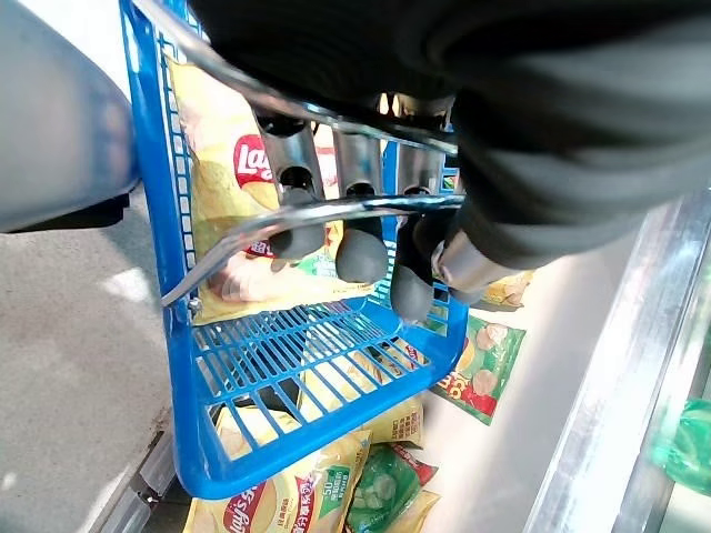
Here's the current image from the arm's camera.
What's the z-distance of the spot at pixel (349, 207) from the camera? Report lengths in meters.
about 0.104 m
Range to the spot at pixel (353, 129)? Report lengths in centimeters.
about 9.5 cm
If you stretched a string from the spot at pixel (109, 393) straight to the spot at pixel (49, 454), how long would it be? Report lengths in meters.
about 0.119 m
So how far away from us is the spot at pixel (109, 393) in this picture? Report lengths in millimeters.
about 633 mm
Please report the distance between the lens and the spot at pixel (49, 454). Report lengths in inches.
about 22.4 in
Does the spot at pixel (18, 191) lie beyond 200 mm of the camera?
no
